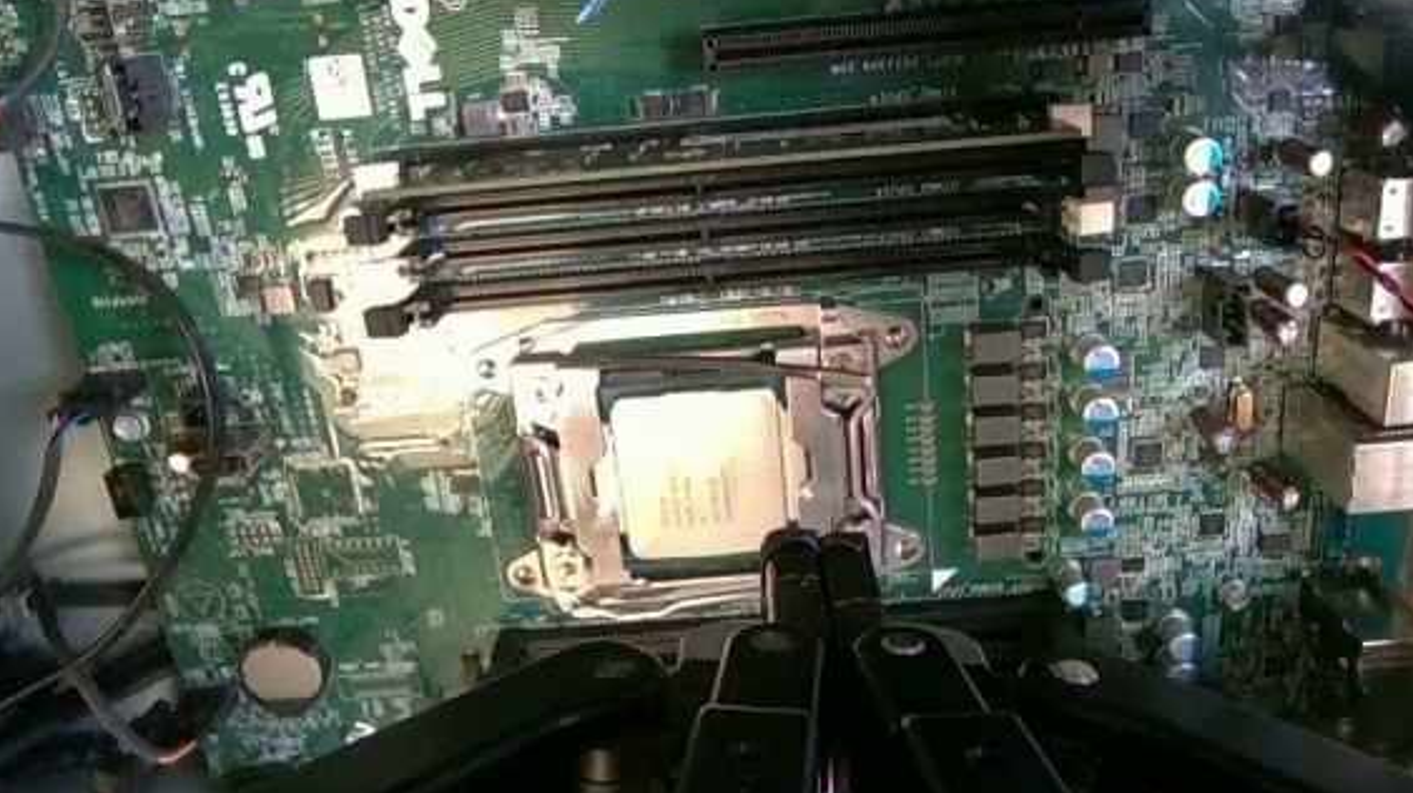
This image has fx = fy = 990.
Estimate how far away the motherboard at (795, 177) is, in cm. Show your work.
Physical size ≈ 28.2 cm
Opposite edges: (39, 214), (1330, 151)
Size in pixels = sqrt((1330 - 39)^2 + (214 - 151)^2) = 1293 px
Depth = focal length * physical size / size in pixels = 990 * 28.2 / 1293 = 21.6 cm
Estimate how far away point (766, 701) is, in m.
0.092
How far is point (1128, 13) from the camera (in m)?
0.197
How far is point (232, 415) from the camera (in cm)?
23.7
